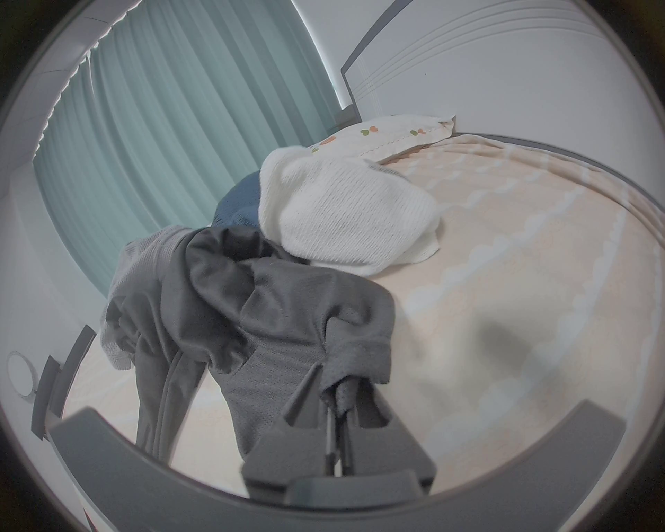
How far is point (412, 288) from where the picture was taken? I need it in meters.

0.120 m.

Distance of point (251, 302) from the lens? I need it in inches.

4.5 in.

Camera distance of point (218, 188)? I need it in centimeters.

113.0 cm.

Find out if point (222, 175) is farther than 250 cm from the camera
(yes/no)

No.

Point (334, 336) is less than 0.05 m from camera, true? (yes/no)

No.

